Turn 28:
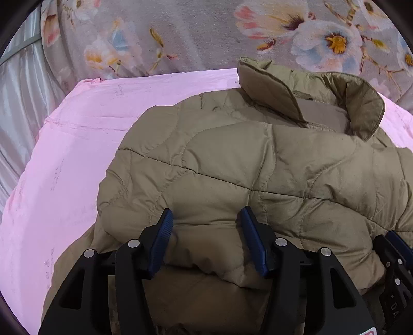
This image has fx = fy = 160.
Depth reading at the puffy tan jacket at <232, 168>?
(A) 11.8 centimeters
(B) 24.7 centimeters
A
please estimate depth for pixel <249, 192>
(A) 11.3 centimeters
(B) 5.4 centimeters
A
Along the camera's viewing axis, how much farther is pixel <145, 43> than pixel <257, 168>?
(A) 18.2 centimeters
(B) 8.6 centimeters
A
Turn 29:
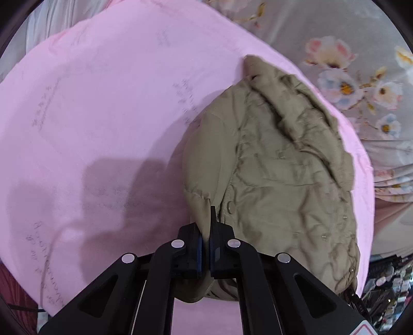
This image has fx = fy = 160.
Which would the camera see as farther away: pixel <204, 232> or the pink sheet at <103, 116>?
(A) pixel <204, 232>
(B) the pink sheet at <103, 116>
B
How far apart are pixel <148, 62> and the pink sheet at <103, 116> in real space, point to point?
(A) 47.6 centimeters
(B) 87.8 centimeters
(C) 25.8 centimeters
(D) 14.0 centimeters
D
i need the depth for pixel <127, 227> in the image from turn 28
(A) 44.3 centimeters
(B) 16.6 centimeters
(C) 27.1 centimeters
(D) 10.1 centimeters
D
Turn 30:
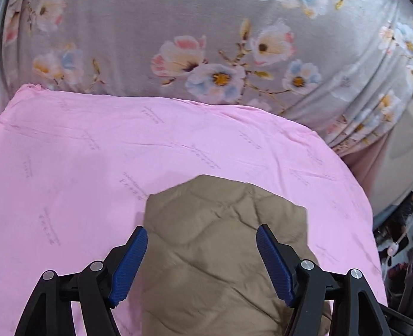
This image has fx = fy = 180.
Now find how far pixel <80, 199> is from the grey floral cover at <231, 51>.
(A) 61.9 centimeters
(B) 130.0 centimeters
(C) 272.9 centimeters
A
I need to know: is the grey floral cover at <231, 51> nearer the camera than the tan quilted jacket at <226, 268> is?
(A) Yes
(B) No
B
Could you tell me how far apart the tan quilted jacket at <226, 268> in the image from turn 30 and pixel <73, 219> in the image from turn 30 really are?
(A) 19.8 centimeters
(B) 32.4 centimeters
B
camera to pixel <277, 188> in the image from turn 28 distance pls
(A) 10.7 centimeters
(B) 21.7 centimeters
A
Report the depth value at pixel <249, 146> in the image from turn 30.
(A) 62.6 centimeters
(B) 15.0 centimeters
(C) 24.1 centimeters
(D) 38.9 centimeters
A
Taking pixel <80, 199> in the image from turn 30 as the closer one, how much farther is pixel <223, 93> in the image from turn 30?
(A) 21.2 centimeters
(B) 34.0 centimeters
B
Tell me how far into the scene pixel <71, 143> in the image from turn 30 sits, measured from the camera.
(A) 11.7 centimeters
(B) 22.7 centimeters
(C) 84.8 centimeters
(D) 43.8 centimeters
D
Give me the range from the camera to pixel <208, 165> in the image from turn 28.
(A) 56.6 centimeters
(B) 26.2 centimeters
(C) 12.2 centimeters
C
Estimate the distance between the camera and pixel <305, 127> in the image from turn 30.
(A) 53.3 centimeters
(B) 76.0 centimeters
B
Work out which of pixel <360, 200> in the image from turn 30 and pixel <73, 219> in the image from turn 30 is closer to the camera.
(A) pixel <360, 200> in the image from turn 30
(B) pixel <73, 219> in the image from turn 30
B
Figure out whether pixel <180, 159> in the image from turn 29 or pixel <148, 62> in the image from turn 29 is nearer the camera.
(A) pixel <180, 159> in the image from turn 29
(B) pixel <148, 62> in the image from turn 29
A
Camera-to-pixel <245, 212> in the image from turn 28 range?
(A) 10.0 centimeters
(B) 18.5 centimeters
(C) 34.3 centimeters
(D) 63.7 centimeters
A
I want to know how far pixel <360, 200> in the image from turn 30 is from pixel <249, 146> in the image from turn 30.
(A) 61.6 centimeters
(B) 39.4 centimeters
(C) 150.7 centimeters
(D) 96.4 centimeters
A
